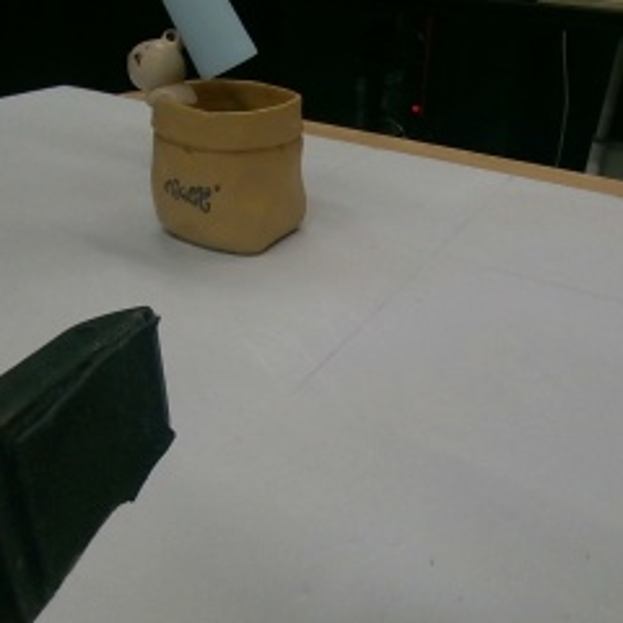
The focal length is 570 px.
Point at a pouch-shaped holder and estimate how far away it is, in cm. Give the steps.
Location: (227, 138)
Opposite edges: (154, 166), (299, 166)
Apparent span = 299 - 154 = 145 px
Actual span ≈ 7.6 cm
Depth = focal length · actual span / apparent span = 570 · 7.6 / 145 = 29.9 cm
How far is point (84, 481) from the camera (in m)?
0.066
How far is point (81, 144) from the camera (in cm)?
45.5
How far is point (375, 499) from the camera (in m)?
0.176
